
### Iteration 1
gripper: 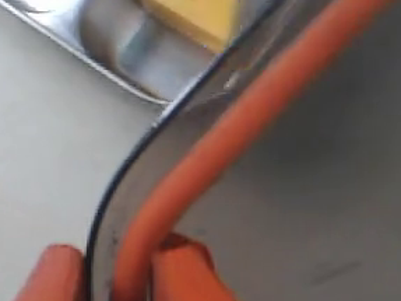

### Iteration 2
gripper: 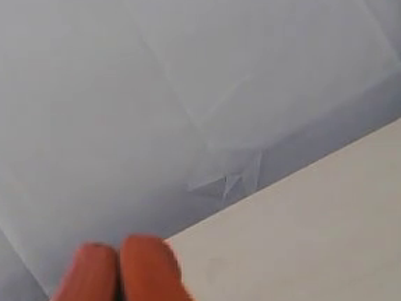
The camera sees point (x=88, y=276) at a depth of 10.2 cm.
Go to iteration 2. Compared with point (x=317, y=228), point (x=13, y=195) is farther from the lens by 13.5 cm.

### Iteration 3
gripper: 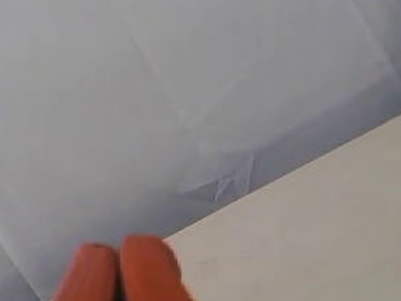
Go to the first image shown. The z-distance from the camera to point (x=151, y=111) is 35.4 cm.
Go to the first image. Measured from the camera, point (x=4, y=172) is 35.0 cm away.
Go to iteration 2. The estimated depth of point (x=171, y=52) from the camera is 73.1 cm.
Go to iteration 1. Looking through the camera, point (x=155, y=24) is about 36.9 cm away.
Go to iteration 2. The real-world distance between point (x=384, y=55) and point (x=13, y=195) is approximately 43.6 cm.
